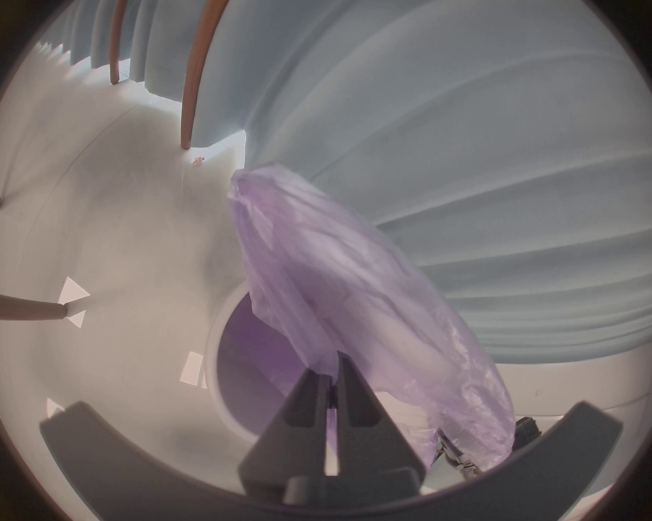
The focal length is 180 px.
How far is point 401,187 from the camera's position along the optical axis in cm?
25.6

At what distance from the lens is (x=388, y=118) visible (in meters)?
0.210

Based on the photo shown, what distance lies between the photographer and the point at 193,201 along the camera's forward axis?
323mm

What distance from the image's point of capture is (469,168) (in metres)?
0.174

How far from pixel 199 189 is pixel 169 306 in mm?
250

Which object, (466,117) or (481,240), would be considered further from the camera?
(481,240)

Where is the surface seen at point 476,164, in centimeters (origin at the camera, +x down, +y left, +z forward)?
(-11.7, -18.3, 16.4)

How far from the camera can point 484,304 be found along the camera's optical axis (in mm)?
494

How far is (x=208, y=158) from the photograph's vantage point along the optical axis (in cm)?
34.6

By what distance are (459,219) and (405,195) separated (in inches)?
5.37

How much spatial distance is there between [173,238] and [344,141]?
36.5 centimetres

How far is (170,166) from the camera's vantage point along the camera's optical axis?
287mm

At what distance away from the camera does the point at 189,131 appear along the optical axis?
26.1 centimetres

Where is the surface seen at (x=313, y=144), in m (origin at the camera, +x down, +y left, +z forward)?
(-0.194, 0.021, 0.273)

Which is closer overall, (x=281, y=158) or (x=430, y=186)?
(x=430, y=186)

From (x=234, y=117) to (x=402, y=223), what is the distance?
42.9 centimetres

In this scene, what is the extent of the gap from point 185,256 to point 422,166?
17.37 inches

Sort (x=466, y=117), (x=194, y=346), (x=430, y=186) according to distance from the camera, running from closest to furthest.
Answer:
(x=466, y=117)
(x=430, y=186)
(x=194, y=346)

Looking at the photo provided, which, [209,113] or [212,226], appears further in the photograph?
[212,226]

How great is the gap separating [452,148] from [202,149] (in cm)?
49.2

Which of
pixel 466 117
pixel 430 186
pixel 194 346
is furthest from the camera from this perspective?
pixel 194 346

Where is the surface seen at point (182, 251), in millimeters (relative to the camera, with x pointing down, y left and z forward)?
(-18, 284, 302)

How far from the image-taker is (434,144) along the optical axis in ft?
0.636
